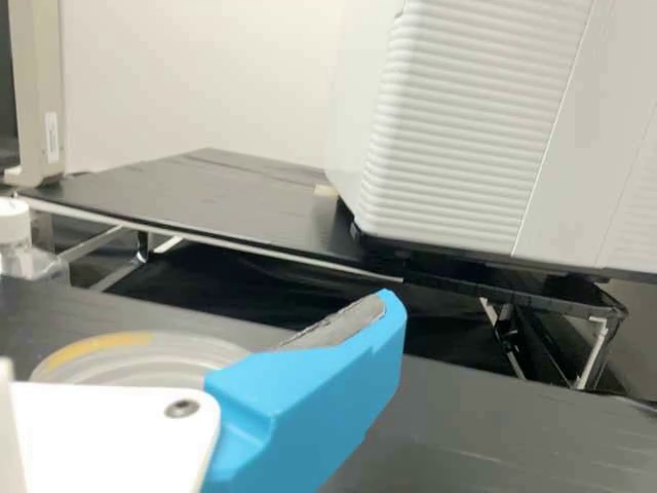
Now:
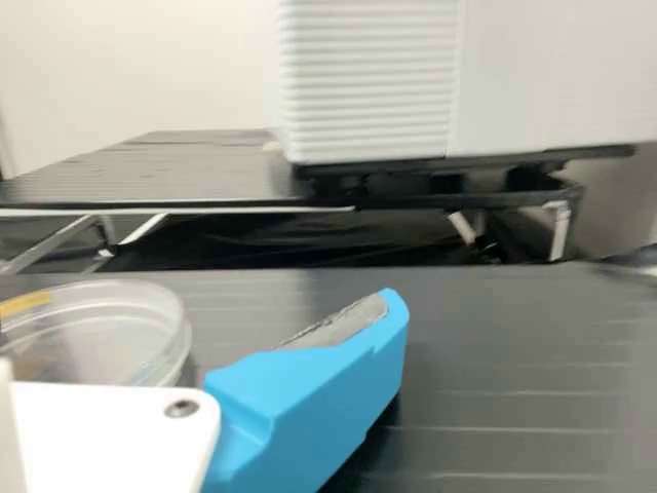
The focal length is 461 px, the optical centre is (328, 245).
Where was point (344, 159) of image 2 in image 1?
[411, 239]
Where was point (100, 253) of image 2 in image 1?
[137, 256]
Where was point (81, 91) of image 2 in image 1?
[147, 96]
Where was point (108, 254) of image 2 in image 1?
[142, 258]
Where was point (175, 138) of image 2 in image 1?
[227, 160]
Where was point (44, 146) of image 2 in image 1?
[99, 138]
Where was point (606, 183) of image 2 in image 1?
[644, 303]
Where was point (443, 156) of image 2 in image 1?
[506, 255]
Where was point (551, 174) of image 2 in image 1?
[594, 286]
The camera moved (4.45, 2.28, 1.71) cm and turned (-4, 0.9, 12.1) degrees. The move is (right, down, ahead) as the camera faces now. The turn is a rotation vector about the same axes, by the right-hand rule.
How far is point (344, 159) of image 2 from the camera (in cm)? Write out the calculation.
Same point in image 1: (411, 239)
Lens distortion: small
With the camera's turn undone = (411, 239) rotated by (4, -0.9, -12.1) degrees = (397, 190)
Disparity in x = 397 − 344 = 53 px
Pixels from centre = 397 − 328 = 69 px
Depth = (focal length × move right − pixels from centre × move ahead) / disparity = (461 × 4.45 − 69 × 1.71) / 53 = (2051.45 − 117.99) / 53 = 1933.46 / 53 = 36.5 cm
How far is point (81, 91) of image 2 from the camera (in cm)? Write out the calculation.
Same point in image 1: (147, 96)
Lens distortion: small
With the camera's turn undone = (147, 96) rotated by (4, -0.9, -12.1) degrees = (103, 102)
Disparity in x = 103 − 81 = 22 px
Pixels from centre = 103 − 328 = -225 px
Depth = (focal length × move right − pixels from centre × move ahead) / disparity = (461 × 4.45 − (-225) × 1.71) / 22 = (2051.45 − (-384.75)) / 22 = 2436.2 / 22 = 110.7 cm
